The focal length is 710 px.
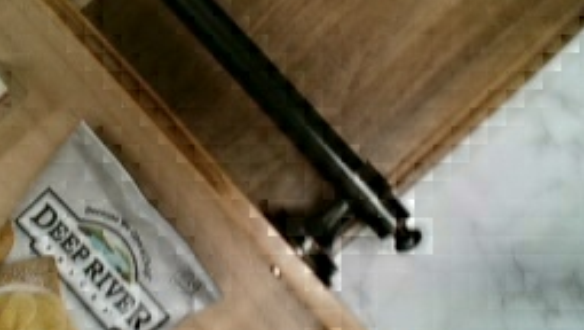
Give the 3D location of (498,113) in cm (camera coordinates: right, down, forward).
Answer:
(12.9, -3.2, 45.2)

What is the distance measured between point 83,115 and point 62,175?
43 mm

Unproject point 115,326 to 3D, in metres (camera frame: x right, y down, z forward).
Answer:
(-0.096, 0.088, 0.383)

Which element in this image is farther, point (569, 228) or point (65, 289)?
point (569, 228)

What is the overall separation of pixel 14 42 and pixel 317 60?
0.614 ft

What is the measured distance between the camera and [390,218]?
14.53 inches

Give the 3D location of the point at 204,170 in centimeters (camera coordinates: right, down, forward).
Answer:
(-4.3, 0.3, 34.4)

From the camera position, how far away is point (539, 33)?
44.3 cm

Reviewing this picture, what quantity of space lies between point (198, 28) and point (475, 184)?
20.1 cm

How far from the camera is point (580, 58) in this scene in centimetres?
45.2

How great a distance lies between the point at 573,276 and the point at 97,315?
0.289m

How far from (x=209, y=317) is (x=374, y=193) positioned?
0.424 ft

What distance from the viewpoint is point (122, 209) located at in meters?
0.399

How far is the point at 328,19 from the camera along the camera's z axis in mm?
443

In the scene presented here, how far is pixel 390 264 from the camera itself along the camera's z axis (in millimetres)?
452

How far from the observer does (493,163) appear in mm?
451

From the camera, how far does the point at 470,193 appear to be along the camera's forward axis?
452 millimetres

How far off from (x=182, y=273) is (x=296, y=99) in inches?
4.68

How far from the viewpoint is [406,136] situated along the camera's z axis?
1.447 feet

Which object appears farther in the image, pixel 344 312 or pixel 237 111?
pixel 237 111

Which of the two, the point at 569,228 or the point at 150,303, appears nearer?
the point at 150,303
